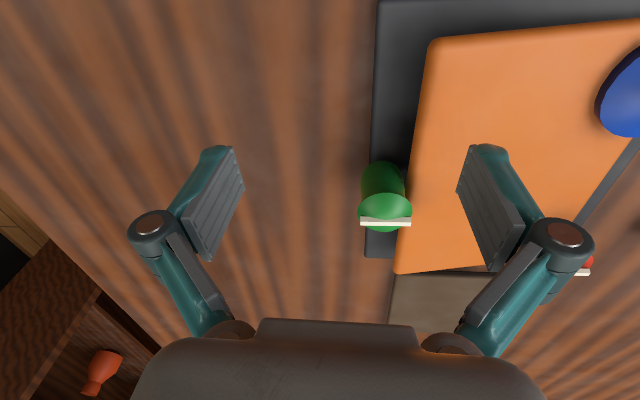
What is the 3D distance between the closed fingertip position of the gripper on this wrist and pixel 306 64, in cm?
7.3

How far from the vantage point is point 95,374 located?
1.36m

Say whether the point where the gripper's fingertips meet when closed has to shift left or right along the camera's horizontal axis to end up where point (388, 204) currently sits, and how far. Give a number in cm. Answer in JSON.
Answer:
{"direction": "right", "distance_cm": 2.6}

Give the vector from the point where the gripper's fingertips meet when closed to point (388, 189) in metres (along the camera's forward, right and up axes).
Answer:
(0.039, 0.027, -0.009)

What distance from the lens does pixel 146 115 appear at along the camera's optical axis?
0.20 metres

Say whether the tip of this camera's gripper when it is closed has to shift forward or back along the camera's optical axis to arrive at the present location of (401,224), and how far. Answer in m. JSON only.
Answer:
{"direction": "forward", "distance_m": 0.038}

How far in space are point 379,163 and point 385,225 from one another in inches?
1.65

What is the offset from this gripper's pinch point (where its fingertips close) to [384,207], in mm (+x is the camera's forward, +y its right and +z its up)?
(34, 24, -19)

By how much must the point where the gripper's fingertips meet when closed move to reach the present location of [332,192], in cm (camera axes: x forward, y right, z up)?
(9.9, -0.2, -0.9)

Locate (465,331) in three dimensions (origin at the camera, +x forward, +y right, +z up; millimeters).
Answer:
(75, 36, -32)

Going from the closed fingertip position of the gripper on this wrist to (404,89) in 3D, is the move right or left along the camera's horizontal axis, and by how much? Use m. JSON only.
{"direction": "right", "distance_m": 0.035}

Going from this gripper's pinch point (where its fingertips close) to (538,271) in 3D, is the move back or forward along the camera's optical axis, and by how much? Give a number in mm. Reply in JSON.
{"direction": "back", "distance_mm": 56}

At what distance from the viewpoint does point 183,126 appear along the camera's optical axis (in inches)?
8.07

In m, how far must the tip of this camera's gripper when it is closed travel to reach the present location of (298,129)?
0.08

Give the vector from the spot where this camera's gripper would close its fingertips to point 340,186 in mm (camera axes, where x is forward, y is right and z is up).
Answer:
(94, 4, -4)

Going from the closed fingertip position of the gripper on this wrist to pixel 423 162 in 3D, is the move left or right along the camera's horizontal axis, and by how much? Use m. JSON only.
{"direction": "right", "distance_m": 0.046}

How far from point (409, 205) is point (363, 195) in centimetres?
2.8

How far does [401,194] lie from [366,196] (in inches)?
0.77

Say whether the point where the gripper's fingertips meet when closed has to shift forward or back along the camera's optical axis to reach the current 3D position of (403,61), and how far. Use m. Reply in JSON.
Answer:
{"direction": "forward", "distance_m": 0.024}

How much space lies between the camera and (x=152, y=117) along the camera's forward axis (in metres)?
0.20
